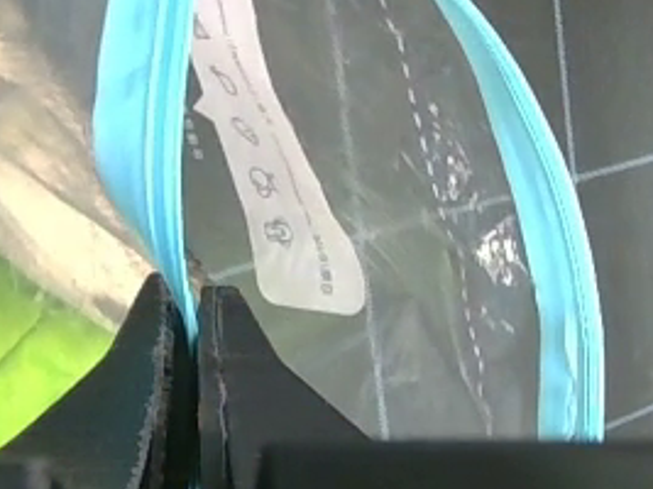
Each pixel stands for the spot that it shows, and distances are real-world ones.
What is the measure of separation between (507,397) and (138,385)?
1.033ft

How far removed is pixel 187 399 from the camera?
0.102 metres

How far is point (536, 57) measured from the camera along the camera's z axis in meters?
0.380

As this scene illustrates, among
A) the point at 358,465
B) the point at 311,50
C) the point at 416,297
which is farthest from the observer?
the point at 416,297

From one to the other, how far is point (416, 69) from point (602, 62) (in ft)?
0.277

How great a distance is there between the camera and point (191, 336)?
0.119 metres

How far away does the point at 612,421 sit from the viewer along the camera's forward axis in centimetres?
42.5

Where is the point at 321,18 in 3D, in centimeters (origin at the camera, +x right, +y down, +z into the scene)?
(-0.2, -8.2, 34.4)

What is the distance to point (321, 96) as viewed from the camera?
1.138ft

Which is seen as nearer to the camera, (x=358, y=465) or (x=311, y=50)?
(x=358, y=465)

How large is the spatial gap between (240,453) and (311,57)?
0.276 metres

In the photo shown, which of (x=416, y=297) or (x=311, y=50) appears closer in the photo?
(x=311, y=50)

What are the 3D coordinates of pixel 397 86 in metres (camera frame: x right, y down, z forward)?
(0.026, -0.059, 0.363)

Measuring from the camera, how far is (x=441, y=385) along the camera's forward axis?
1.248 ft

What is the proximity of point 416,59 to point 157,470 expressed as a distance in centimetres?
30.3

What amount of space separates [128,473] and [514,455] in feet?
0.154

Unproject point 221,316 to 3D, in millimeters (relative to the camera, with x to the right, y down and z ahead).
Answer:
(-14, 9, 125)

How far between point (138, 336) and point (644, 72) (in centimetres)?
34.4

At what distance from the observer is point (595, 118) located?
400mm

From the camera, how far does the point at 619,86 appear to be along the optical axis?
0.405m

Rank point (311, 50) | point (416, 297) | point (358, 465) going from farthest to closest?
1. point (416, 297)
2. point (311, 50)
3. point (358, 465)

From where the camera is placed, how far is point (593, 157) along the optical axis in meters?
0.402
